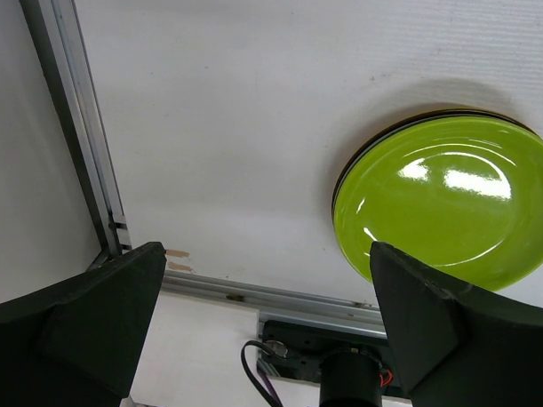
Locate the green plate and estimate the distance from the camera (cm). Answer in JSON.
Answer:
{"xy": [449, 211], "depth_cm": 25.3}

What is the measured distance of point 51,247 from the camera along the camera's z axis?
1.168 feet

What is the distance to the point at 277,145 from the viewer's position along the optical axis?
25.8 cm

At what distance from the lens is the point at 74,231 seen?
0.384 metres

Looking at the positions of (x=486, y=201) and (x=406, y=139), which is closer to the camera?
(x=406, y=139)

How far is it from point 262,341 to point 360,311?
0.121 meters

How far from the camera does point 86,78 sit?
0.876 feet

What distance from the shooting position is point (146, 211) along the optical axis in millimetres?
318

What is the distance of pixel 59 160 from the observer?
34.9 centimetres

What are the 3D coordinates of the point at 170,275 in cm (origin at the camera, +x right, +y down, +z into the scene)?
(-10.5, 7.5, 36.2)

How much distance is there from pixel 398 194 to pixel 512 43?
11.1 cm

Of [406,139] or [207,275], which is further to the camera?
[207,275]

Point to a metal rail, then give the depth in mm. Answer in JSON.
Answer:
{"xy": [80, 126], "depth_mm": 332}

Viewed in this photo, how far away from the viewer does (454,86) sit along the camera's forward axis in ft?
0.702

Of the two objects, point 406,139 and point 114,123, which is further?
point 114,123

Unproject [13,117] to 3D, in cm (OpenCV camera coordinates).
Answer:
(-21.7, -7.2, 29.5)

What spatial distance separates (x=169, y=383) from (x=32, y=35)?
436mm

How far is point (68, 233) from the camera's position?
0.377 meters

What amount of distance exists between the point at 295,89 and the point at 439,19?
9.2cm
